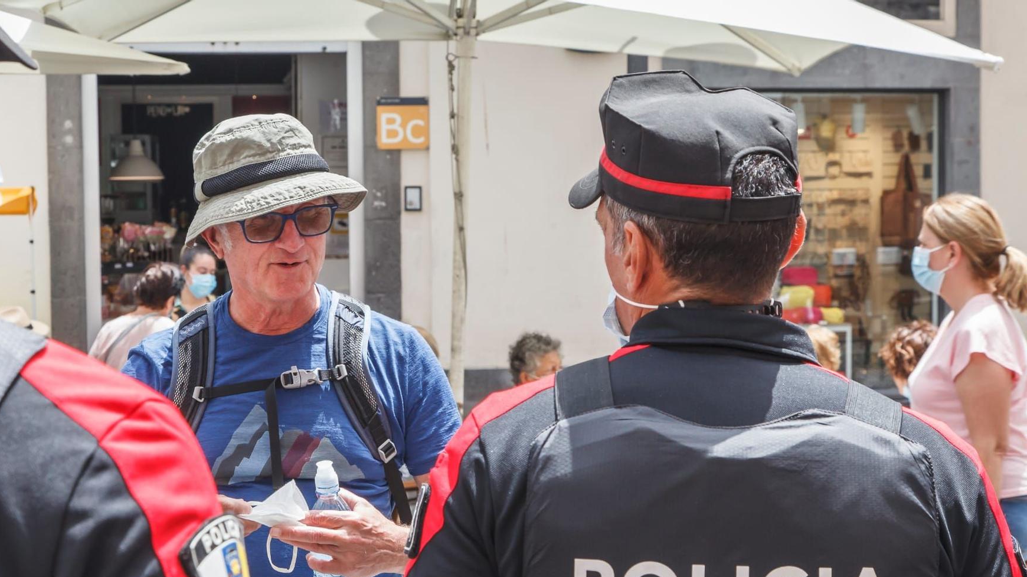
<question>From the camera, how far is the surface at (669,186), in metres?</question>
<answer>The surface at (669,186) has a depth from the camera of 1.920 m.</answer>
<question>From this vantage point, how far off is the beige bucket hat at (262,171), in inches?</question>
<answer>The range from the camera to the beige bucket hat at (262,171) is 104.3 in.</answer>
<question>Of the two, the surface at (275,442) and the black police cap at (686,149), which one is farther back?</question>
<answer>Comparing the black police cap at (686,149) and the surface at (275,442), the more distant object is the surface at (275,442).</answer>
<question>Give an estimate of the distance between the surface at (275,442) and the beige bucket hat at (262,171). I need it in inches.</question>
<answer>The estimated distance from the beige bucket hat at (262,171) to the surface at (275,442) is 15.4 in.</answer>
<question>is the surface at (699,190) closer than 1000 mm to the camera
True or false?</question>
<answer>False</answer>
